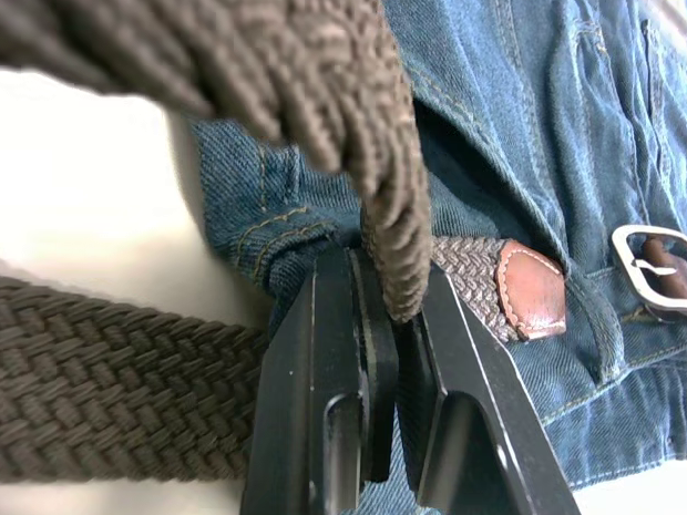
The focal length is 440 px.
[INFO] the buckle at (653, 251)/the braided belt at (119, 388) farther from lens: The buckle
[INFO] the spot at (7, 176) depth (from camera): 8 centimeters
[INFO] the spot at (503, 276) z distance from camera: 13 centimeters
